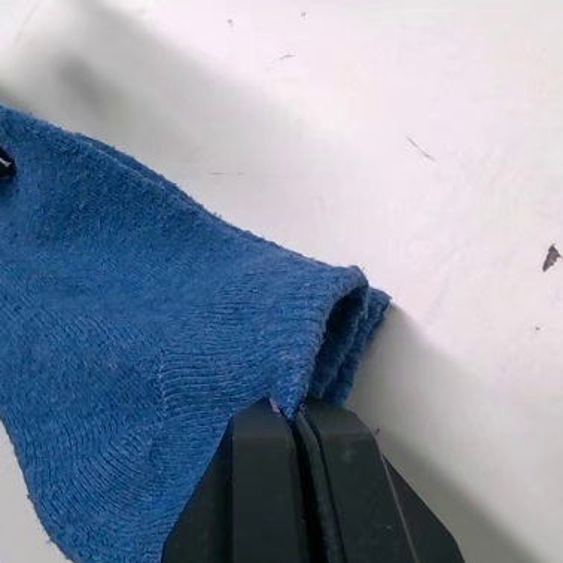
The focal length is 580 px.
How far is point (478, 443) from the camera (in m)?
0.12
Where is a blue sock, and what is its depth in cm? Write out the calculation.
Position in the image: (116, 319)
Endpoints: (19, 460), (158, 176)
Apparent size = √((158 - 19)² + (460 - 176)²) = 316 px
Real size ≈ 8.0 cm
Distance from the camera = focal length · real size / apparent size = 580 · 8.0 / 316 = 14.7 cm
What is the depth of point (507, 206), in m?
0.14
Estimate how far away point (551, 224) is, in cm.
13.6
